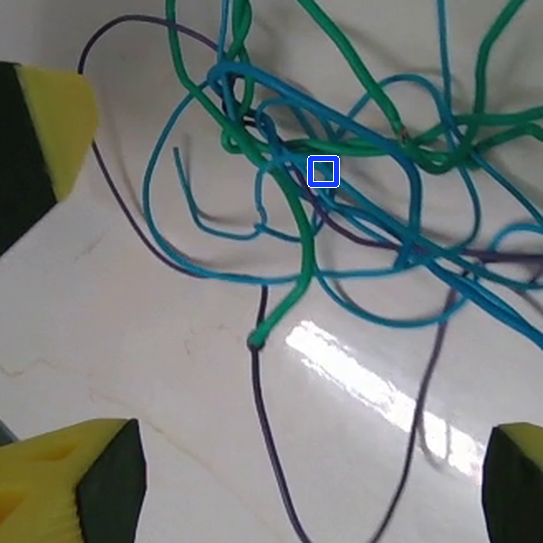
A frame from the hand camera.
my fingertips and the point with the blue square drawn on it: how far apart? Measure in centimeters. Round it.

Roughly 11 centimetres.

